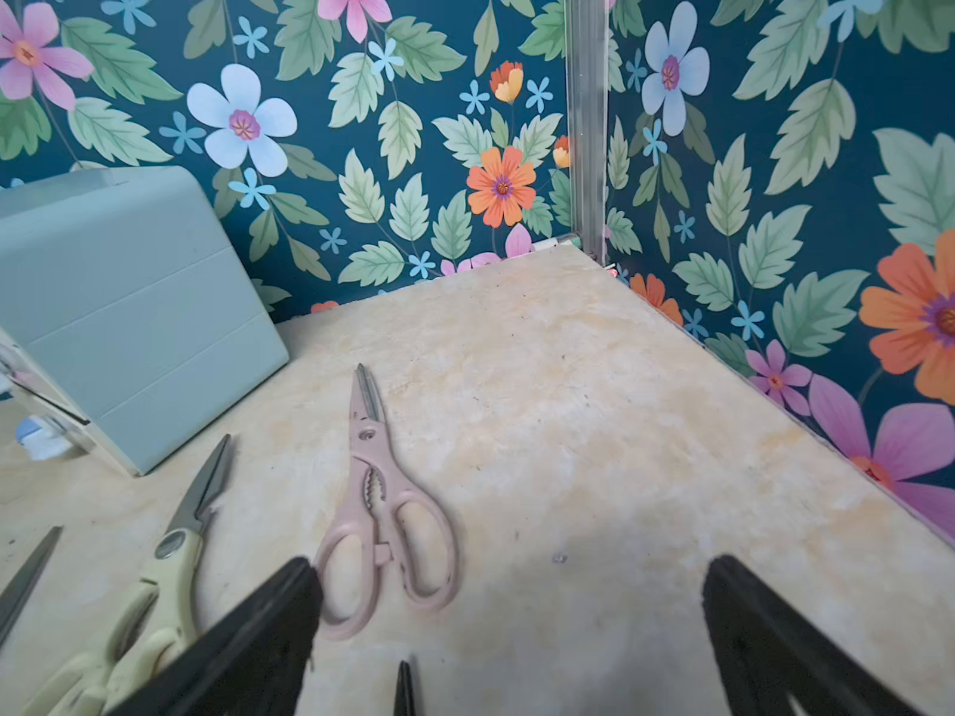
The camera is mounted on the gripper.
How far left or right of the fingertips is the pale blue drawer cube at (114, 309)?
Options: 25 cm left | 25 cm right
25 cm left
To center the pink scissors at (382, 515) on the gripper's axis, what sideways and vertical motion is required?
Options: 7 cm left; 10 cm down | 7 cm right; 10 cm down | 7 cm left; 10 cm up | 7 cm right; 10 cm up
7 cm left; 10 cm down
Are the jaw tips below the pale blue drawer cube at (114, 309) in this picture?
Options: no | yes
yes
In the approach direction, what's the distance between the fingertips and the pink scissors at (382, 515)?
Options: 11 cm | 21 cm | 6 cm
11 cm
